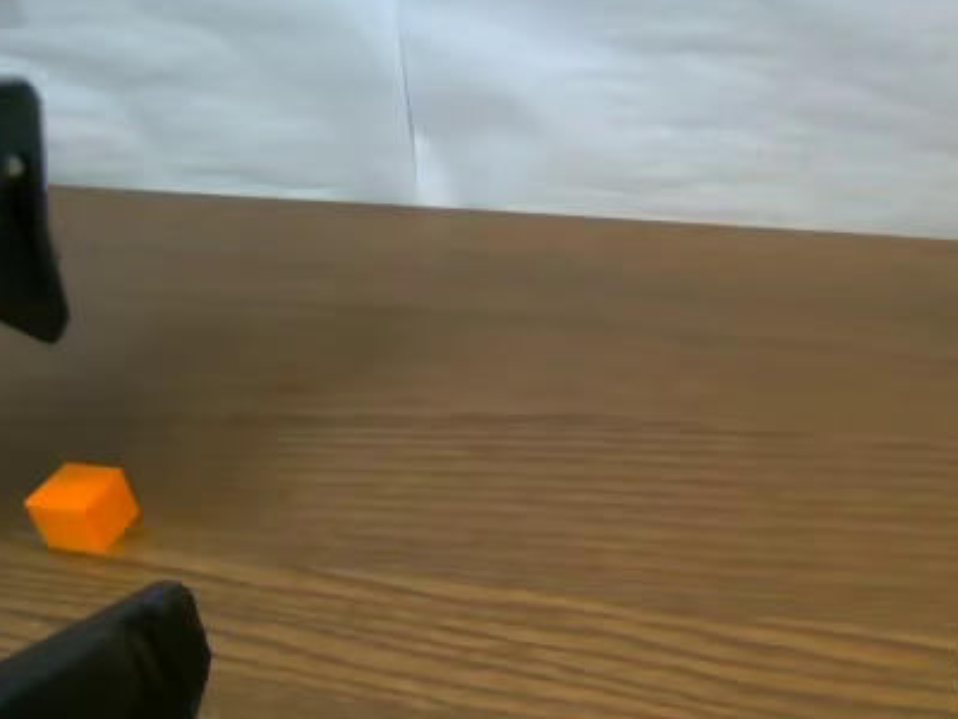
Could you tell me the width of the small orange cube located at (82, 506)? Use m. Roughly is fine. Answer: 0.04 metres
